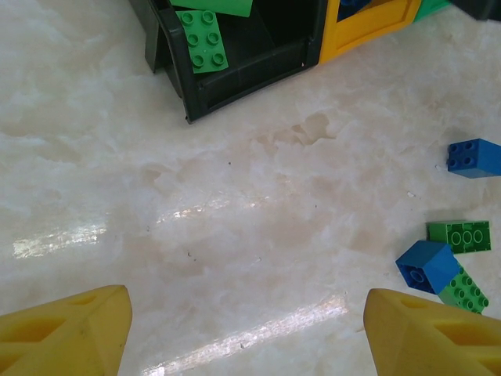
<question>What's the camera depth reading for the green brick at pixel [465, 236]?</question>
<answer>31.5 centimetres.</answer>
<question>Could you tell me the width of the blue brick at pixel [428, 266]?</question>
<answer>5.4 centimetres.</answer>
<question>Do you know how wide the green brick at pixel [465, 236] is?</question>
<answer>3.2 centimetres.</answer>
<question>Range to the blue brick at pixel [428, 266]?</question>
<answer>27.8 centimetres.</answer>
